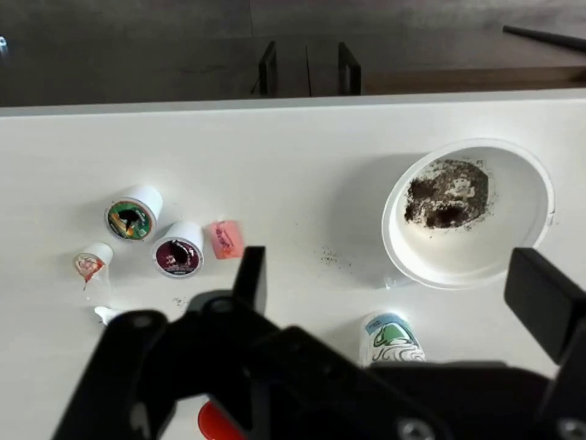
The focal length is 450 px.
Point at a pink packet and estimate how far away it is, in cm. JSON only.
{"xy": [223, 230], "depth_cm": 45.9}
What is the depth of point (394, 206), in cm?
40.1
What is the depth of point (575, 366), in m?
0.086
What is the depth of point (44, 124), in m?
0.418
